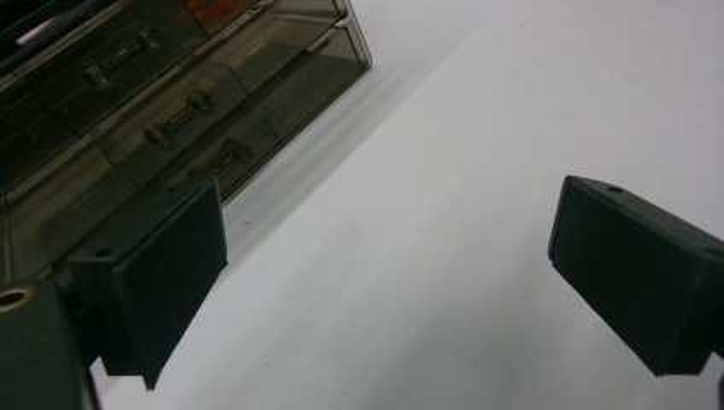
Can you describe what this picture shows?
A gripper with two dark, widely spread fingers is over a white surface, with a smoky see-through set of drawers at the upper left.
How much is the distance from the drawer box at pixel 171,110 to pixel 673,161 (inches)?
approximately 8.2 inches
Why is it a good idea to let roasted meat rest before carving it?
Resting helps the meat hold on to more of its juices when it is cut.
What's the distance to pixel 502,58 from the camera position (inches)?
approximately 8.0 inches
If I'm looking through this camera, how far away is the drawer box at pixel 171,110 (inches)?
approximately 6.9 inches
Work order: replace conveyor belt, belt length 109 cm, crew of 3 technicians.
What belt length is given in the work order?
The belt length given is 109 cm.
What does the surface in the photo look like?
It is a plain, smooth white surface with a few small dark specks.
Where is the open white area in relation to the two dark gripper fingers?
Between and beyond the fingers
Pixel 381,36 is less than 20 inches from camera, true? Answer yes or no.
yes
